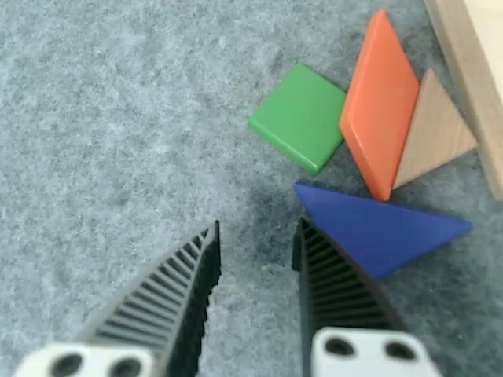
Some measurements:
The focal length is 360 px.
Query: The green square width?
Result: 3.2 centimeters
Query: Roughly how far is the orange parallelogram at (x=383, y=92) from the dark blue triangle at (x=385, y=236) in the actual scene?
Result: 4.9 centimeters
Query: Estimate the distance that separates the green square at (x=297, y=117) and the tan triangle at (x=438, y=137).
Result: 4.9 centimeters
